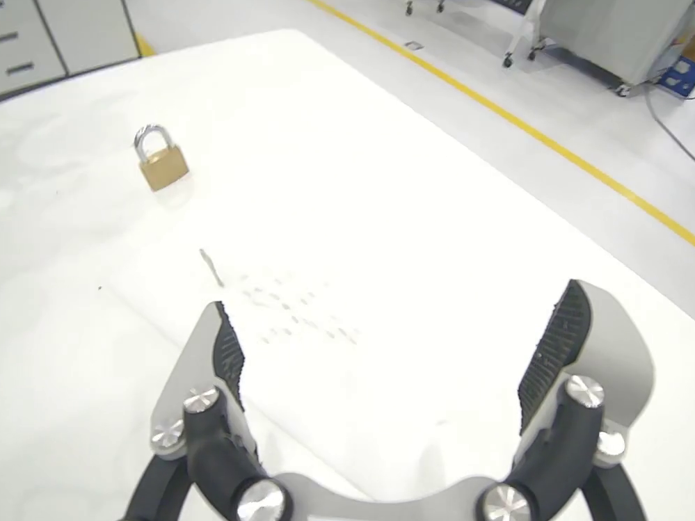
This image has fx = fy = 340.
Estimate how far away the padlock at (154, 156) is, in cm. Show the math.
Actual size ≈ 4.2 cm
Edges: (140, 164), (177, 145)
Size in the image = √((177 - 140)² + (164 - 145)²) = 42 px
Distance from the camera = focal length × actual size / size in the image = 340 × 4.2 / 42 = 34.0 cm
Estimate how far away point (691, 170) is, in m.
1.844
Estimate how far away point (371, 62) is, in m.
2.112
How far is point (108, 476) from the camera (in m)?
0.209
